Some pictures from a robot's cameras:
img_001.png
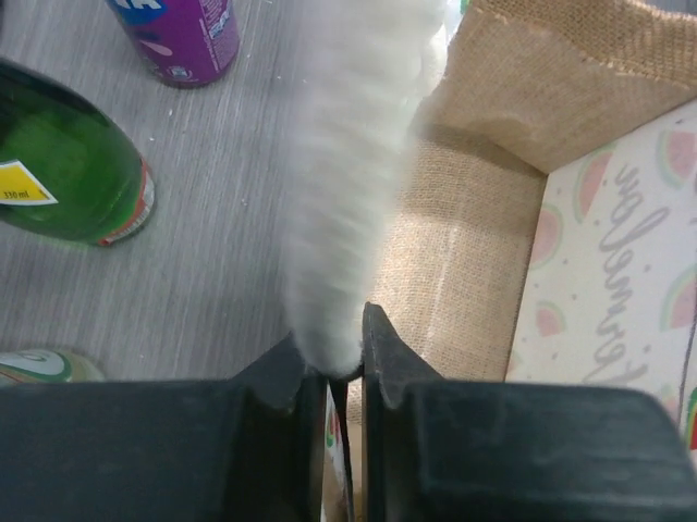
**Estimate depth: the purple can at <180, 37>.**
Roughly 23 cm from the viewpoint.

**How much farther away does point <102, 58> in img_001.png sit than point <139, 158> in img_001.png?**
Roughly 5 cm farther from the camera.

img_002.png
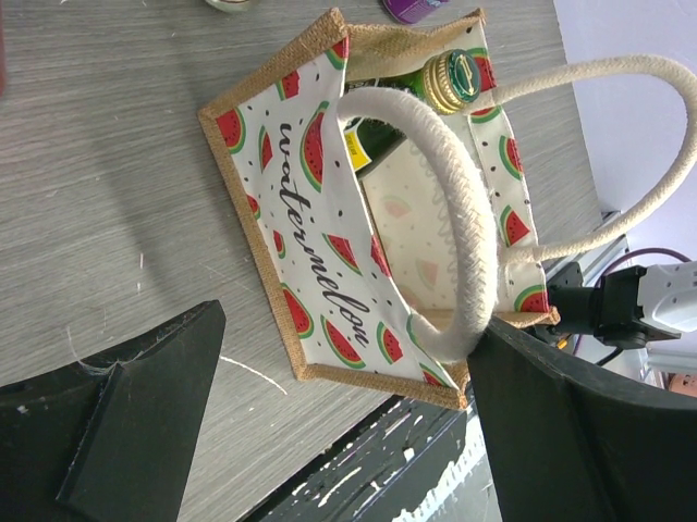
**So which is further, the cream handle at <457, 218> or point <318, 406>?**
My answer is point <318, 406>.

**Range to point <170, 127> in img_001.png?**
Looks like 27 cm.

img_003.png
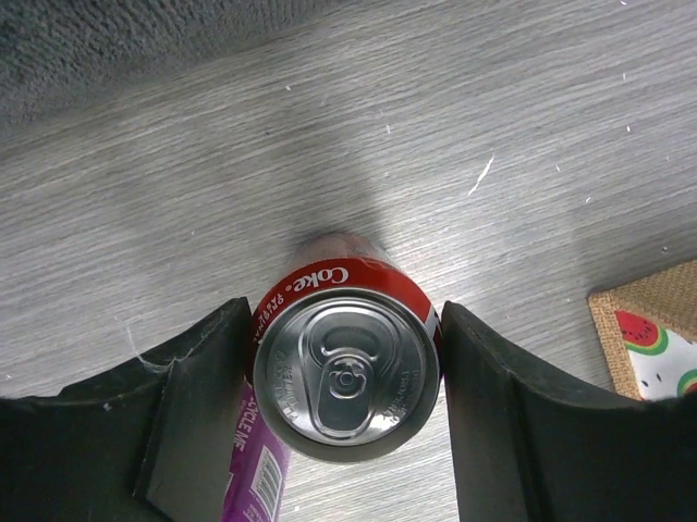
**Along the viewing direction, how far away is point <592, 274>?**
24 cm or so.

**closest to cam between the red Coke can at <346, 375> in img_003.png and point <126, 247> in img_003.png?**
That's the red Coke can at <346, 375> in img_003.png.

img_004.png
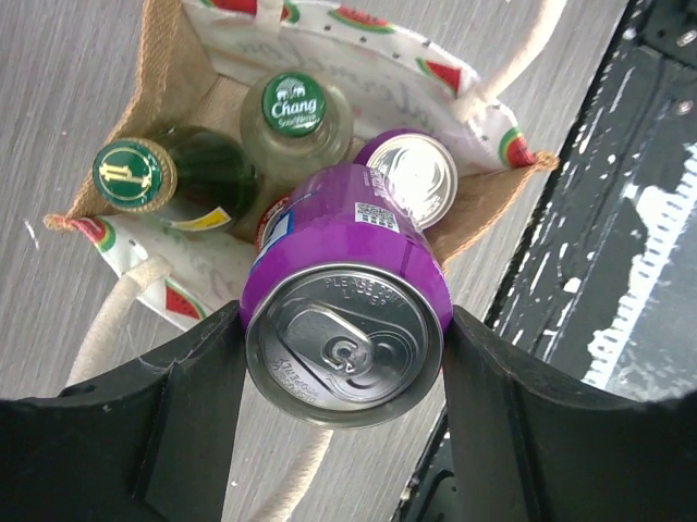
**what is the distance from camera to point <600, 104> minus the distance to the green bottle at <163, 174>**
It's 20 cm farther away.

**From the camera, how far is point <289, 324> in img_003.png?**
Close to 12 cm.

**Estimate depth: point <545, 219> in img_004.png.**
Around 37 cm.

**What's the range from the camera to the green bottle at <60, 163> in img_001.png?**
I'd say 17 cm.

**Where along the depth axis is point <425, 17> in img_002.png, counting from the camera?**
Roughly 47 cm.

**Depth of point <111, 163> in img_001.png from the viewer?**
Maybe 19 cm.

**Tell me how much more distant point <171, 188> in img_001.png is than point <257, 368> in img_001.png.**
By about 18 cm.

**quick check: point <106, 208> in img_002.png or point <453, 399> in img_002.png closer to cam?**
Looks like point <453, 399> in img_002.png.

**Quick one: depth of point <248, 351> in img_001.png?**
26 cm, roughly.

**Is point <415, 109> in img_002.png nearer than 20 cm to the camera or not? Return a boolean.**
true

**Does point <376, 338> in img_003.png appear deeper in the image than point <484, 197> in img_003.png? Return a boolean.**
false

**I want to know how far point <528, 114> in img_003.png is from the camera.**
Point <528, 114> in img_003.png sits about 22 cm away.

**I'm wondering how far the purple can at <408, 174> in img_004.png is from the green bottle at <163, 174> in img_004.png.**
Just about 13 cm.

